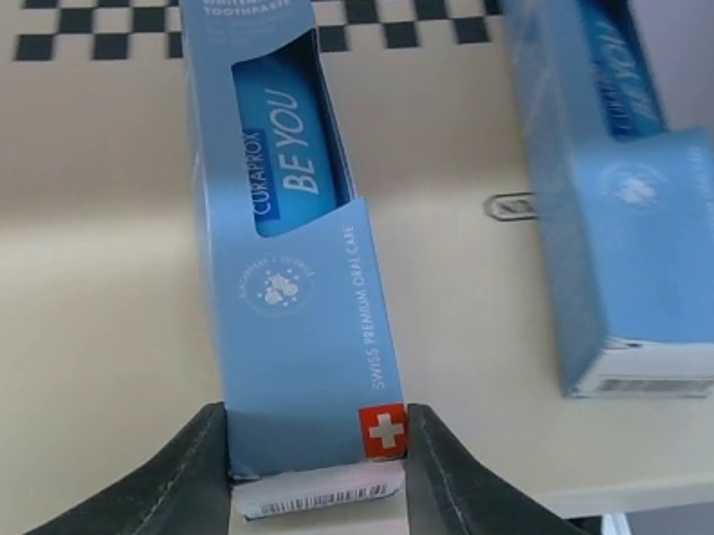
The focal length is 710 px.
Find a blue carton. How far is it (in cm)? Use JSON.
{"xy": [659, 316], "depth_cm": 15.5}
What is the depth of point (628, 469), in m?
0.17
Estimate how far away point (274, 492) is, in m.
0.14
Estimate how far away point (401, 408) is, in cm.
14.3
